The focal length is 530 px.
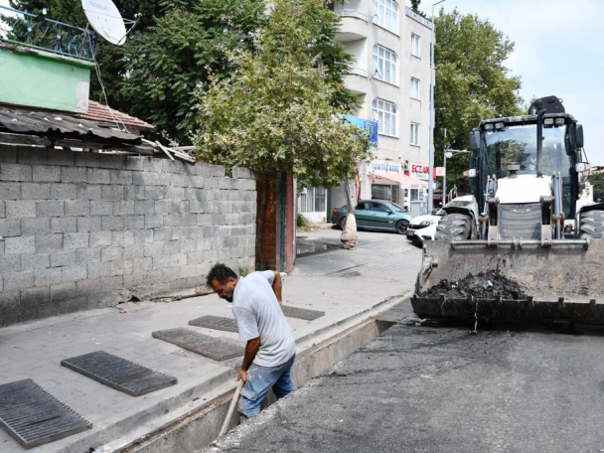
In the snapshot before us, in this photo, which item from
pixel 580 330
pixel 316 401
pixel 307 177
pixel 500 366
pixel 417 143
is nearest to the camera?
pixel 316 401

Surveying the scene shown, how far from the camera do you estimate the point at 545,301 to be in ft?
21.2

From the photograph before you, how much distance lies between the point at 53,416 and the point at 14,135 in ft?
13.4

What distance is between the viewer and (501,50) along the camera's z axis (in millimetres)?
43171

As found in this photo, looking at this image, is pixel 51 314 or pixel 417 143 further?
pixel 417 143

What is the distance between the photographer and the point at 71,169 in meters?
7.48

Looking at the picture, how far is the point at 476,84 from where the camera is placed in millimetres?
42539

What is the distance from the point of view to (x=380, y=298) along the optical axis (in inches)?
383

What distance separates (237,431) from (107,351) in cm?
236

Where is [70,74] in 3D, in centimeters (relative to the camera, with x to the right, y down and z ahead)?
(-427, -281, 982)

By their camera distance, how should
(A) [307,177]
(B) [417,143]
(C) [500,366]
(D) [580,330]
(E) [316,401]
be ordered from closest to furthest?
(E) [316,401], (C) [500,366], (D) [580,330], (A) [307,177], (B) [417,143]

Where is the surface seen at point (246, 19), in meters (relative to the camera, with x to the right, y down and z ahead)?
(-1.61, -6.06, 15.62)

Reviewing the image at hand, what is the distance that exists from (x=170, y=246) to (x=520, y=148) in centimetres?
602

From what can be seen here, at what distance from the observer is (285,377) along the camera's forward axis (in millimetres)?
4847

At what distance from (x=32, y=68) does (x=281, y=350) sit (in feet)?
24.6

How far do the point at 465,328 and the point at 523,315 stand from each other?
85 cm

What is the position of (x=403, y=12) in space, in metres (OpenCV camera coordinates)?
(5.95, -12.51, 31.22)

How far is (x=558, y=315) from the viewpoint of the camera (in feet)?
21.4

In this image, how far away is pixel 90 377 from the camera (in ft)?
16.7

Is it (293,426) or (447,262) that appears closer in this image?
(293,426)

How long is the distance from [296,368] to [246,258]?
4.95m

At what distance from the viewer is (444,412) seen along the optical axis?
4.51 m

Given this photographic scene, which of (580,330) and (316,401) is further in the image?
(580,330)
